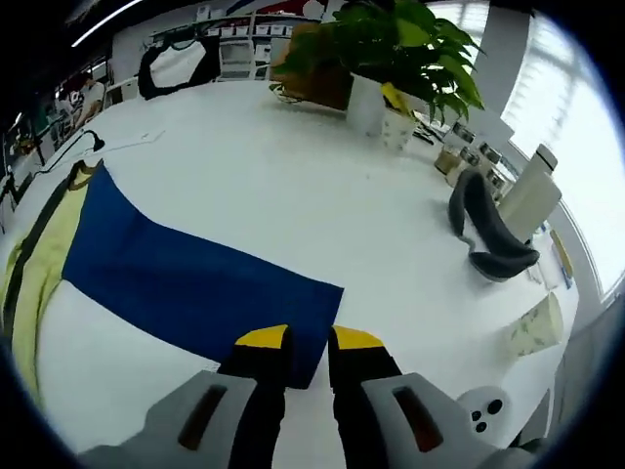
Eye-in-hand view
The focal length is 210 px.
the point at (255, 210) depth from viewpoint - 21 centimetres.
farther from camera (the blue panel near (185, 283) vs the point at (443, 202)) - The point at (443, 202).
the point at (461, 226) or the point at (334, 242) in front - The point at (334, 242).
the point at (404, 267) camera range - 20 centimetres.
